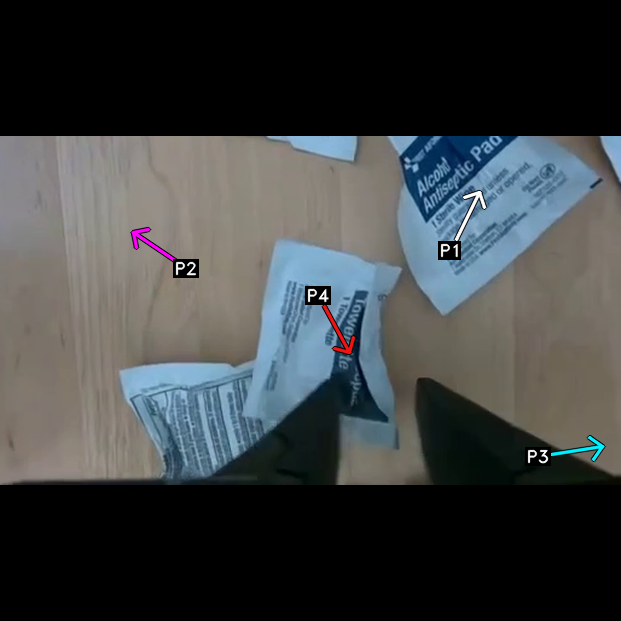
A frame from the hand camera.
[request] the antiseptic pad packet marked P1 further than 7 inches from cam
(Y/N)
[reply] N.
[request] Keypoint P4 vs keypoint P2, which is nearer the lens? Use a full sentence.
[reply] Of keypoint P4 and keypoint P2, the lower depth value goes to keypoint P4.
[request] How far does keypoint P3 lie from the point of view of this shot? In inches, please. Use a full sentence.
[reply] Looking through the camera, keypoint P3 is about 3.8 inches away.
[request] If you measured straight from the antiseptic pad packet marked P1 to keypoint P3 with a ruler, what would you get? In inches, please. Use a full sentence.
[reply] Measured point to point, the antiseptic pad packet marked P1 and keypoint P3 are 2.9 inches apart.
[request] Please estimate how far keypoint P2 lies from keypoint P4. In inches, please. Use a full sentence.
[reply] The distance of keypoint P2 from keypoint P4 is about 3.1 inches.
